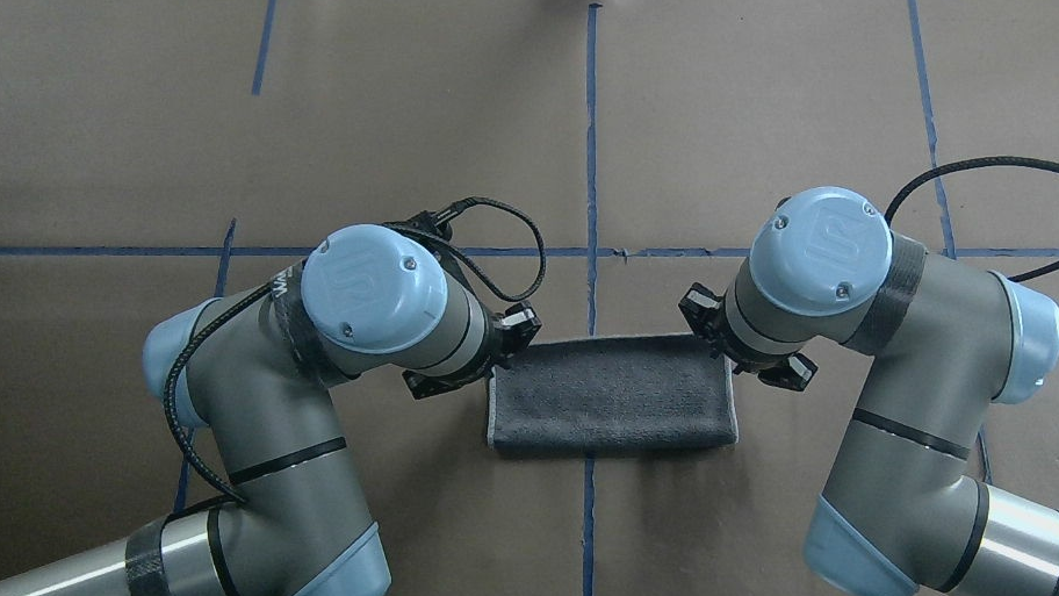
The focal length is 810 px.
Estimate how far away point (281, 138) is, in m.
0.941
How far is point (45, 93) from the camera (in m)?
0.969
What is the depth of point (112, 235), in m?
0.896
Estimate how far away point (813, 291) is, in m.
0.474
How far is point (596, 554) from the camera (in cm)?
78.5
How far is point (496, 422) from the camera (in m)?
0.816
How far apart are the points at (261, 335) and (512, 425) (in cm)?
34.4
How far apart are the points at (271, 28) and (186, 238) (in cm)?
29.4
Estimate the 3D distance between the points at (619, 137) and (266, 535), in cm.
61.5
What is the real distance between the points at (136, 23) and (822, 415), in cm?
94.4
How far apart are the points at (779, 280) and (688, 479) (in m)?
0.367
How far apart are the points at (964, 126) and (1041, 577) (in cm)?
64.5
